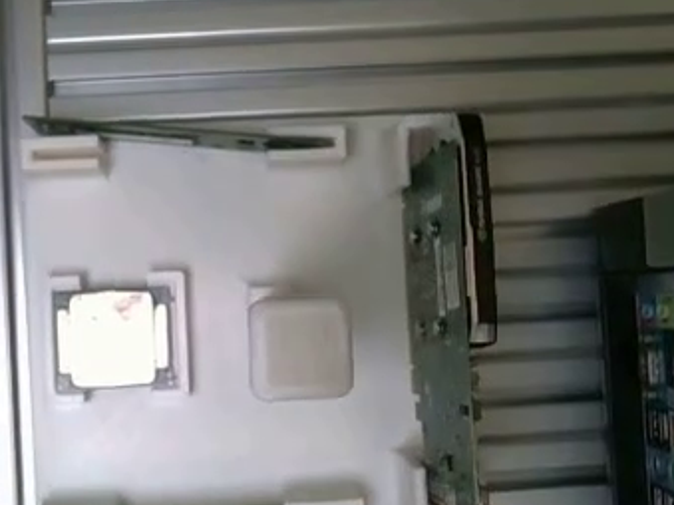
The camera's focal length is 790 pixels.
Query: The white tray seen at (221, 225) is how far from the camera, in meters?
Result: 0.361
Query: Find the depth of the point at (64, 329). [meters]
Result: 0.337
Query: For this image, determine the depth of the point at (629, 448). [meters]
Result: 0.373
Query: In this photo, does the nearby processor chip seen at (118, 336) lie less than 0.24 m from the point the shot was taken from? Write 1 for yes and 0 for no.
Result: 0
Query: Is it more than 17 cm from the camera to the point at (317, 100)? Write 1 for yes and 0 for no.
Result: 1
